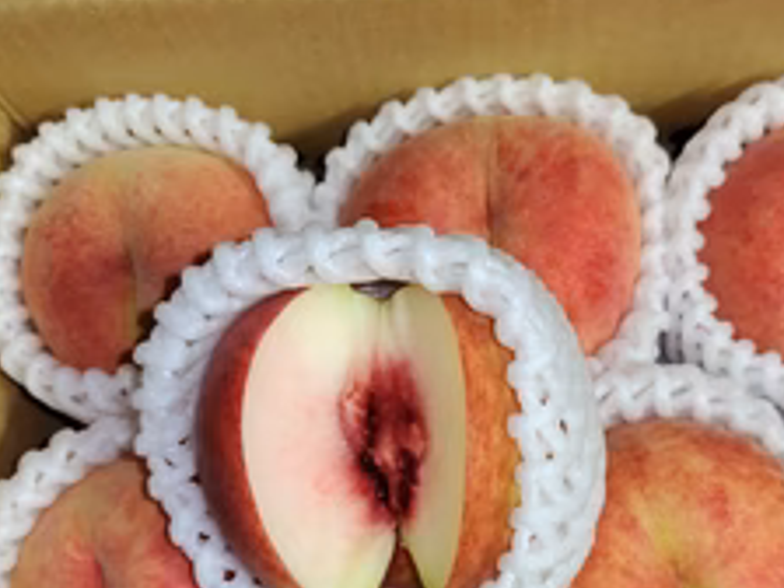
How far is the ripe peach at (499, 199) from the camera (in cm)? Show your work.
Edges: (369, 165), (631, 304)
True span ≈ 9.0 cm
Span in pixels = sqrt((631 - 369)^2 + (304 - 165)^2) = 297 px
Focal length ≈ 930 px
Distance = focal length * true span / span in pixels = 930 * 9.0 / 297 = 28.2 cm
